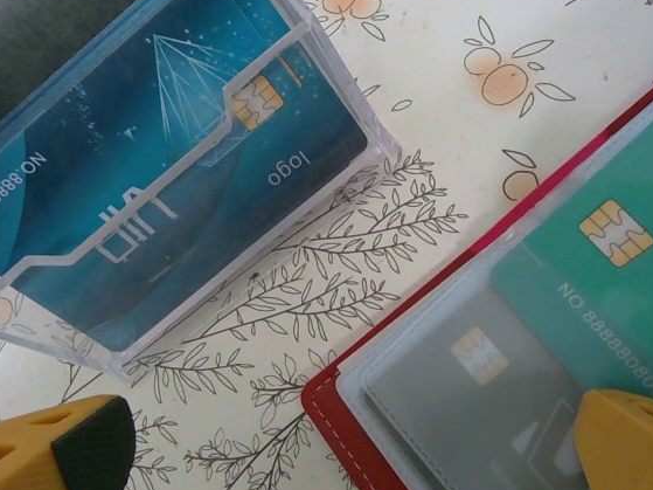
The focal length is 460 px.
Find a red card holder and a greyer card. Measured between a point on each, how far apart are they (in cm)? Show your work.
Red card holder: at (339, 418), depth ≈ 11.8 cm
Greyer card: at (477, 356), depth ≈ 10.2 cm
Difference across the image ≈ 3.7 cm
Depth difference = 11.8 − 10.2 = 1.6 cm
Distance = √(difference across the image² + depth difference²) = √(3.7² + 1.6²) = 4.0 cm
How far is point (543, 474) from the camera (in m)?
0.10
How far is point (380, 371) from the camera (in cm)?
10.8
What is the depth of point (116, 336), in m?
0.13
